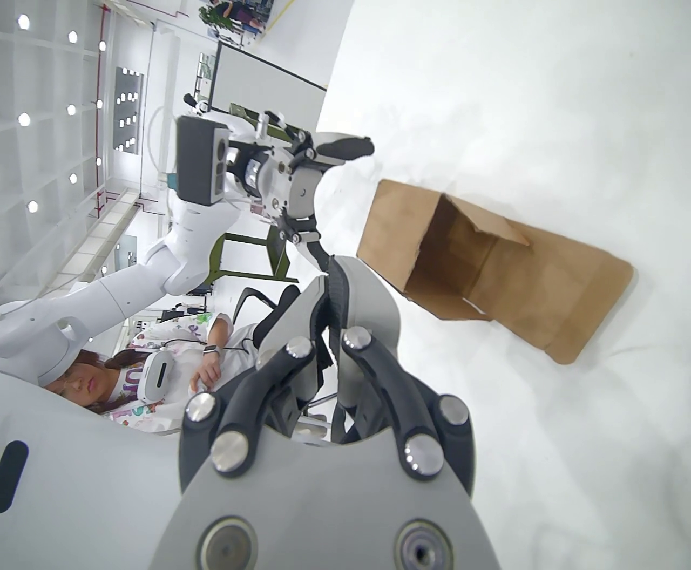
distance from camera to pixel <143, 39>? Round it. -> 464 centimetres
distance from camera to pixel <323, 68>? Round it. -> 201 centimetres
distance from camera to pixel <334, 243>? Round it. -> 49 centimetres
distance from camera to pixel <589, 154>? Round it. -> 16 centimetres
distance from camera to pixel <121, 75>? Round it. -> 477 centimetres
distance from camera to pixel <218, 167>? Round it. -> 22 centimetres
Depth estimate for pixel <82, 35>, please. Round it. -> 406 centimetres
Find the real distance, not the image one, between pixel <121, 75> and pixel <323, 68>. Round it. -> 556 centimetres
